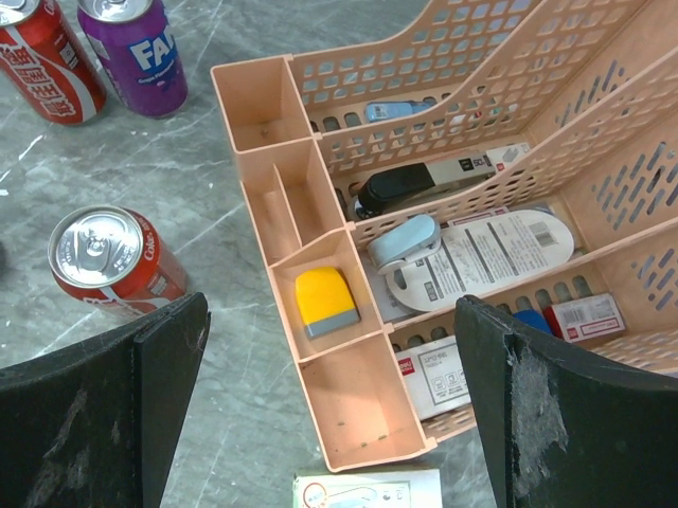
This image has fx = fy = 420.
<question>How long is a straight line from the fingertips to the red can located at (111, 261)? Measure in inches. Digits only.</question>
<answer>6.8</answer>
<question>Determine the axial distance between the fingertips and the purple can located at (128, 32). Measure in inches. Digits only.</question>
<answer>9.6</answer>
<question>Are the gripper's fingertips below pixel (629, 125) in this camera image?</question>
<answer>yes</answer>
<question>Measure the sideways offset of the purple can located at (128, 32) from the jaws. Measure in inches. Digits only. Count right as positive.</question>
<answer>-6.4</answer>
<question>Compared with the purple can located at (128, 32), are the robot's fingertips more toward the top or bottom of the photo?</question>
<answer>bottom</answer>
